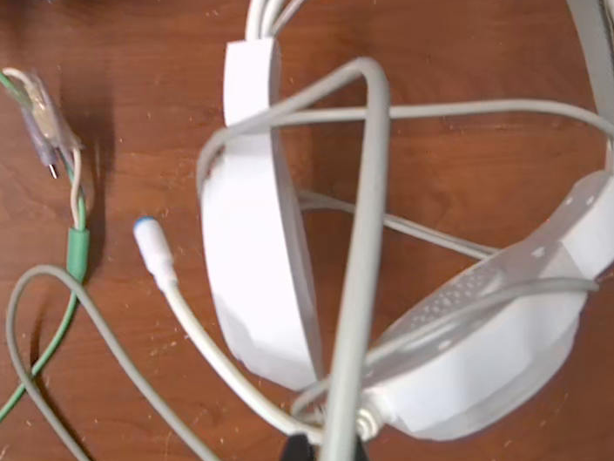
Pixel (190,394) closer than 10 centimetres to the lens? (yes/no)
Answer: no
The white headphones near (256,255) closer than 9 centimetres to the lens? (yes/no)
Answer: no
Pixel (12,362) closer than 13 centimetres to the lens? (yes/no)
Answer: no
Pixel (232,455) closer than 20 centimetres to the lens? (yes/no)
Answer: no
Pixel (512,357) closer than 40 centimetres to the lens? (yes/no)
Answer: yes
Pixel (466,366) closer than 10 centimetres to the lens? (yes/no)
Answer: no
Let me know the depth of pixel (447,213). Measure in cm. Round it. Don't use digits.
Answer: thirty-seven centimetres
What's the camera's distance to pixel (470,57) in cm? Round it. Don't use digits.
Answer: thirty-seven centimetres
